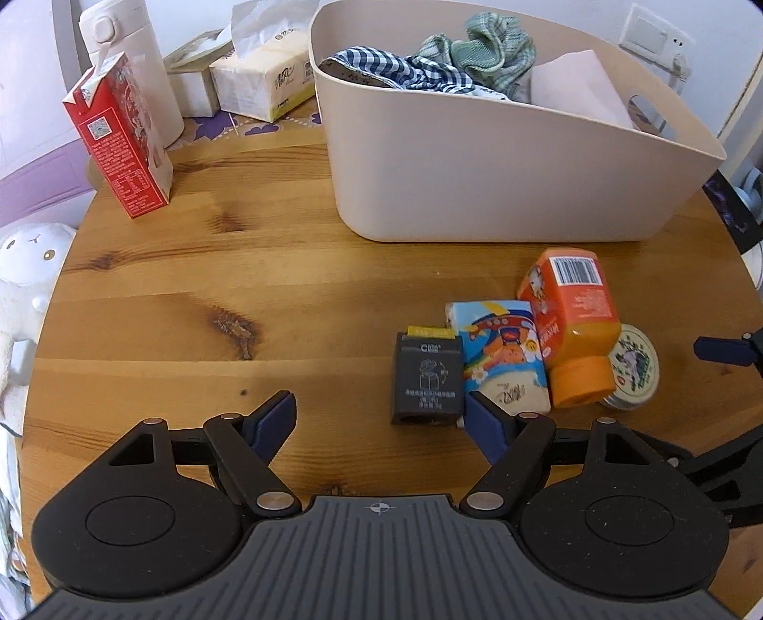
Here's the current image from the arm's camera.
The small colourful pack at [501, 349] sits 0.18 m from the camera.
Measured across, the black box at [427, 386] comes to 0.03 m.
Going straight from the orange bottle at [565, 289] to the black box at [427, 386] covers 0.08 m.
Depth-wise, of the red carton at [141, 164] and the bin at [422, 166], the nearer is the bin.
